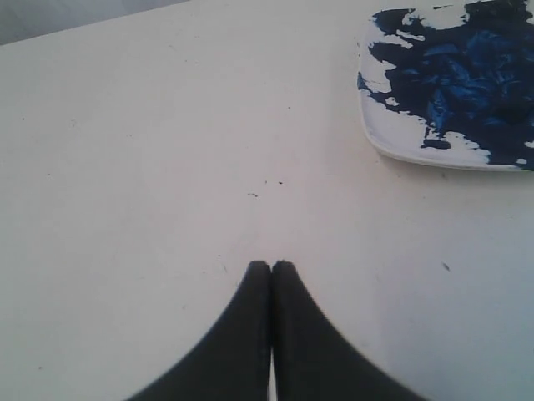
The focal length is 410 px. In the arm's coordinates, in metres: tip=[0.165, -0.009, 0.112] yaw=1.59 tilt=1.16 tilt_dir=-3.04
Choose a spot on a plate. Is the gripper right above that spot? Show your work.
Plate: at (445, 77)
Going straight down, the gripper lands: below the picture
Error right in the picture ≈ 0.138 m
Error up in the picture ≈ 0.261 m
Picture right, in the arm's axes = (cos(yaw), sin(yaw)) = (cos(1.59), sin(1.59)) = (-0.019, 1.000)
Picture up, in the arm's axes = (-sin(yaw), cos(yaw)) = (-1.000, -0.019)
Move = error right × picture right + error up × picture up = 0.138 × (-0.019, 1.000) + 0.261 × (-1.000, -0.019) = (-0.264, 0.133) m
Goal = tip + move = (0.165, -0.009) + (-0.264, 0.133) = (-0.099, 0.124) m
Length of the move = √((-0.264)² + 0.133²) = 0.296 m
Lined up (within 0.02 m)? 0.296 ≥ 0.02, so no
